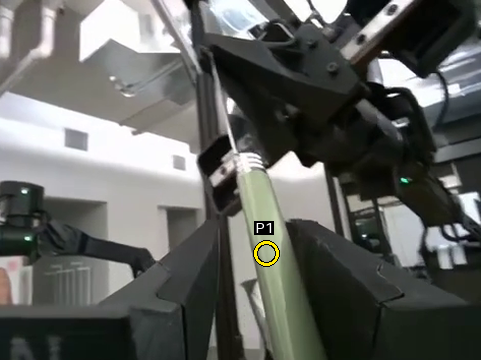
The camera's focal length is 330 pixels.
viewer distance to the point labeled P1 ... 4 in
